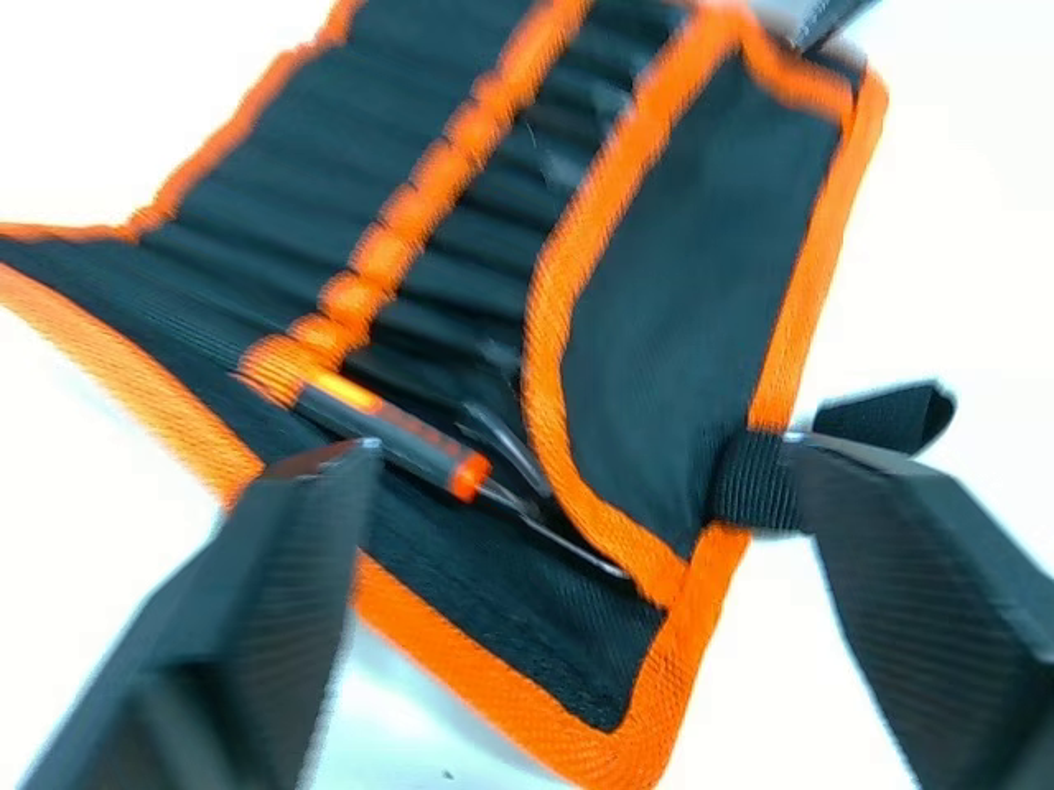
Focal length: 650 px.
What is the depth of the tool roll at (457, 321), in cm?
17.2
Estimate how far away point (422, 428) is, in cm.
14.4
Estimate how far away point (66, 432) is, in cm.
15.8
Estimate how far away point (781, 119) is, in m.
0.20
